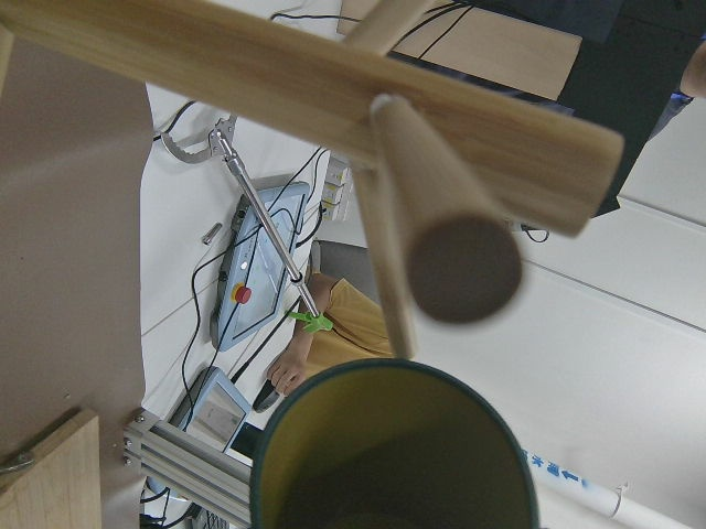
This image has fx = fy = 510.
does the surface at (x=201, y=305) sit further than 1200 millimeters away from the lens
no
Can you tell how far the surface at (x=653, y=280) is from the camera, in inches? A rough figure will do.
roughly 86 inches
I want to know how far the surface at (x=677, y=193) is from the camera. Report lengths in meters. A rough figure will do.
roughly 2.04 meters
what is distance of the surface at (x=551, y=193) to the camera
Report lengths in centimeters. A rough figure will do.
roughly 10 centimeters
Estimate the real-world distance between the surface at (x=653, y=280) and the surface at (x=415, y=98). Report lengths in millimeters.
roughly 2446 millimeters
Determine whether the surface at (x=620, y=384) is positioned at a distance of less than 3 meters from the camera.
yes
